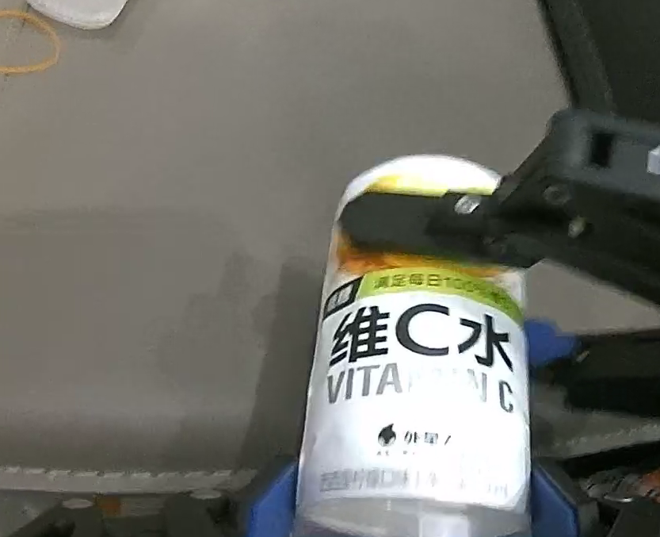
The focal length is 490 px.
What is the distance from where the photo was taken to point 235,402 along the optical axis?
0.214 metres

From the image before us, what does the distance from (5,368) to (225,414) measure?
0.341 feet

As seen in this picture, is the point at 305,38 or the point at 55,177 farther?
the point at 305,38

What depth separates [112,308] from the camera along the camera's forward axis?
0.688 feet

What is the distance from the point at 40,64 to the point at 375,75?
0.210 metres

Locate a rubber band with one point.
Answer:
(15, 43)

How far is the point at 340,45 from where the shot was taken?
0.313 meters

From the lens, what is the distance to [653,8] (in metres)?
0.298

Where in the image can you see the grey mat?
(106,243)

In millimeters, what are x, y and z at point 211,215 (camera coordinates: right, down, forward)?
(-59, -27, 242)

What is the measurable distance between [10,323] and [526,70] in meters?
0.402

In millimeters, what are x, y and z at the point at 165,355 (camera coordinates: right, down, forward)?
(-74, 36, 211)

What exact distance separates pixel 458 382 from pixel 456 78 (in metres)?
0.287

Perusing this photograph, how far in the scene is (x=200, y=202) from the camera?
242 millimetres

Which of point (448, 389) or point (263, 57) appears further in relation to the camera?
point (263, 57)

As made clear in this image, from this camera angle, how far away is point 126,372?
0.662 ft

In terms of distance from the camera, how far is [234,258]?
0.781 feet

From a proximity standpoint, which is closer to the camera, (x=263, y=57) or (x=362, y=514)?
(x=362, y=514)

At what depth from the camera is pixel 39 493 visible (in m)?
0.167
